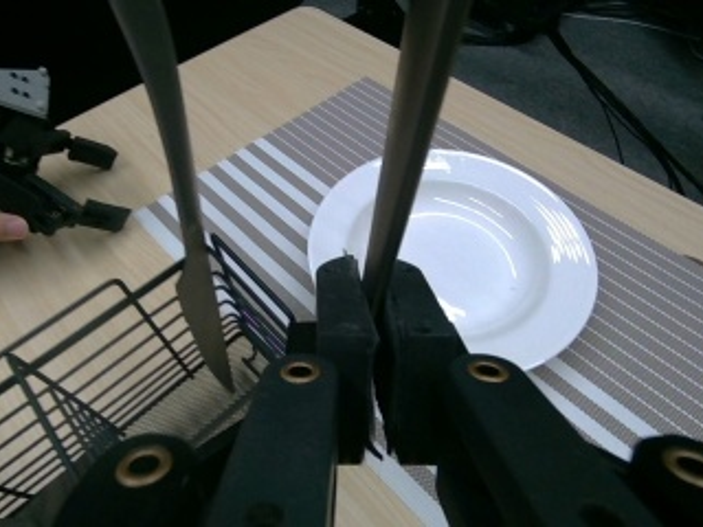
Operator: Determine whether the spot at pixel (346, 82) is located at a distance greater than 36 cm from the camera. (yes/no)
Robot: Yes
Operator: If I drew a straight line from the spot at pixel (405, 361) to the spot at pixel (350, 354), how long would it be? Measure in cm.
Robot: 0.9 cm
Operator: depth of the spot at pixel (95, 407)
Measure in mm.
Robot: 319 mm
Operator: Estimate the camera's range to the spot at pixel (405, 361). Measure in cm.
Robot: 7.6 cm
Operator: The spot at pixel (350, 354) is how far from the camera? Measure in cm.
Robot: 7.7 cm
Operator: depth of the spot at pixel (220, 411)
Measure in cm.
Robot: 32.0 cm
